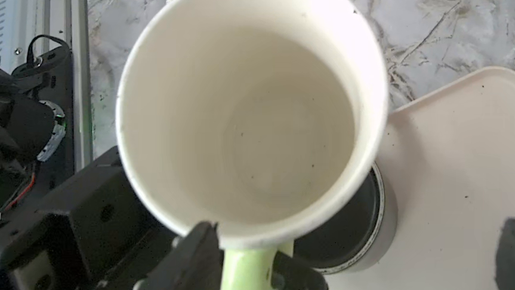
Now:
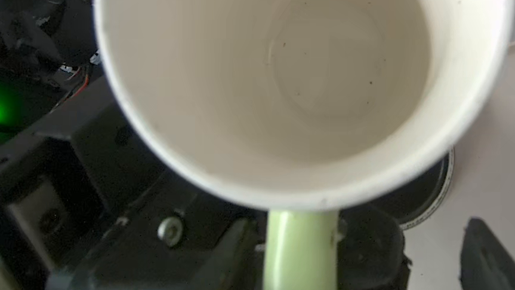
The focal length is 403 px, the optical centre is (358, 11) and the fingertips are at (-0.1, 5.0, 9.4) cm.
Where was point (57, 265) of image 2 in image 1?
out of view
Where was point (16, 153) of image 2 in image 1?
[25, 226]
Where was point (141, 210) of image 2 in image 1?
[118, 274]
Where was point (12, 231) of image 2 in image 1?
out of view
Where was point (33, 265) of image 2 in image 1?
out of view
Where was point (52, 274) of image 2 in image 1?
out of view
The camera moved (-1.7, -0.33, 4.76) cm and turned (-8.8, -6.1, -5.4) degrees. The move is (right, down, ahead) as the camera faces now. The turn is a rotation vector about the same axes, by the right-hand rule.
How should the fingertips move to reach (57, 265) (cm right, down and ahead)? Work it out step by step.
Same point in image 1: out of view, so can't triangulate
Depth by eye ≈ 10.7 cm
Right of the camera ≈ -8.0 cm
Down from the camera ≈ 6.3 cm
From the fingertips = (right, down, depth) - fingertips = (-8.0, 6.3, 10.7) - (-0.1, 5.0, 9.4) = (-7.9, 1.3, 1.3) cm
Would the fingertips close on that exact spot? no
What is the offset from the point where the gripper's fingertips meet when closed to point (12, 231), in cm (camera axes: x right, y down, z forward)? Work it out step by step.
Same point in image 1: out of view, so can't triangulate
Depth by eye ≈ 10.2 cm
Right of the camera ≈ -8.8 cm
Down from the camera ≈ 5.2 cm
From the fingertips = (right, down, depth) - fingertips = (-8.8, 5.2, 10.2) - (-0.1, 5.0, 9.4) = (-8.7, 0.2, 0.8) cm
Would the fingertips close on that exact spot? no
